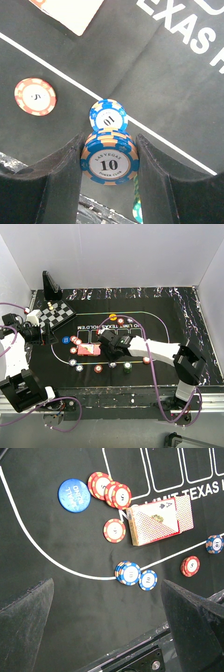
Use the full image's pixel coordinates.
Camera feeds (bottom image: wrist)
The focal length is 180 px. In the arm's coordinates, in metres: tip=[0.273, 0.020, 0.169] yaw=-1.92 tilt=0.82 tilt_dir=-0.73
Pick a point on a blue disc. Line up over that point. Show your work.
Blue disc: pixel (74, 495)
Going straight down, the gripper lands at: (71, 561)
Gap right in the image ≈ 0.004 m
Gap up in the image ≈ 0.099 m
Image right, in the arm's axes = (cos(yaw), sin(yaw)) = (cos(-1.92), sin(-1.92)) = (-0.342, -0.940)
Image up, in the arm's axes = (-sin(yaw), cos(yaw)) = (0.940, -0.342)
Move = gap right * image right + gap up * image up = 0.004 * (-0.342, -0.940) + 0.099 * (0.940, -0.342) = (0.092, -0.038) m
New position = tip + move = (0.273, 0.020) + (0.092, -0.038) = (0.365, -0.018) m
Distance to move = sqrt(0.092^2 + (-0.038)^2) = 0.100 m
Lined up before the move (within 0.02 m)? 0.100 >= 0.02, so no
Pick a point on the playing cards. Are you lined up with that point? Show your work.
Playing cards: pixel (159, 518)
Going straight down, the gripper lands at: (71, 561)
Gap right in the image ≈ 0.148 m
Gap up in the image ≈ 0.072 m
Image right, in the arm's axes = (cos(yaw), sin(yaw)) = (cos(-1.92), sin(-1.92)) = (-0.342, -0.940)
Image up, in the arm's axes = (-sin(yaw), cos(yaw)) = (0.940, -0.342)
Move = gap right * image right + gap up * image up = 0.148 * (-0.342, -0.940) + 0.072 * (0.940, -0.342) = (0.017, -0.164) m
New position = tip + move = (0.273, 0.020) + (0.017, -0.164) = (0.290, -0.144) m
Distance to move = sqrt(0.017^2 + (-0.164)^2) = 0.165 m
Lined up (within 0.02 m)? 0.165 >= 0.02, so no
